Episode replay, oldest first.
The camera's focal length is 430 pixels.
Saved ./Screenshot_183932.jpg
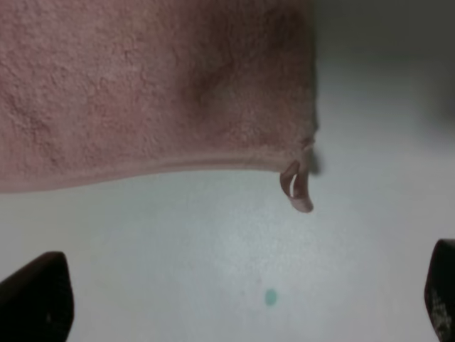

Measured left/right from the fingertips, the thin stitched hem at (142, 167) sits 42 mm left.
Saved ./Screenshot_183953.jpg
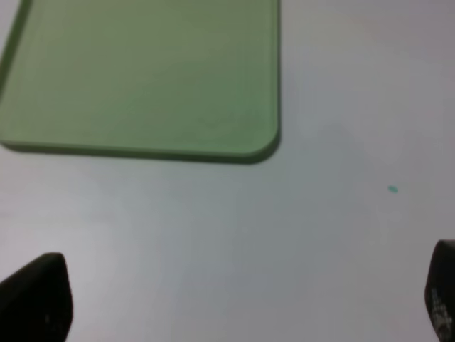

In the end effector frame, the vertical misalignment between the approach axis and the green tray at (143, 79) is 2 mm up.
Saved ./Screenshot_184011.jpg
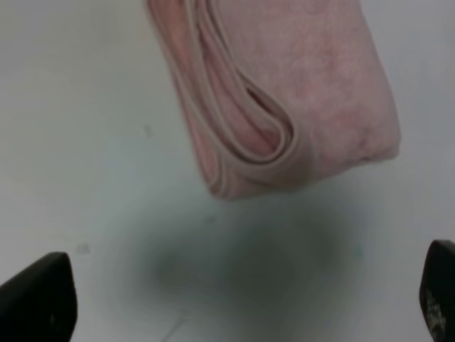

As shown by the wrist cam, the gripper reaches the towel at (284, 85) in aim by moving up.
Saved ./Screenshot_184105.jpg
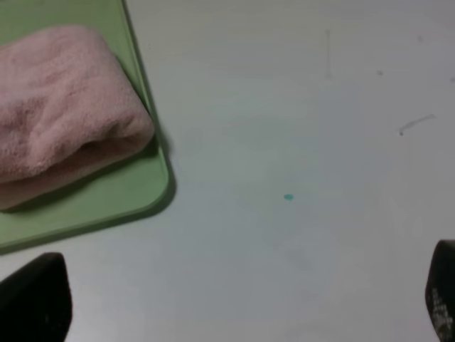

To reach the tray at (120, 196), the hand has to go left.
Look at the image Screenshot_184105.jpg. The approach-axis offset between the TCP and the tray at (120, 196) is 237 mm.
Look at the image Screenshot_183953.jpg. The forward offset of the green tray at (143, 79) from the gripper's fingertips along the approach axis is 292 mm.
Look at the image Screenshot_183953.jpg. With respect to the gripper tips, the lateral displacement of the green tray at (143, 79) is 81 mm left.
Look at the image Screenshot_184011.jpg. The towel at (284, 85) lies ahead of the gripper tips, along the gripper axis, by 218 mm.
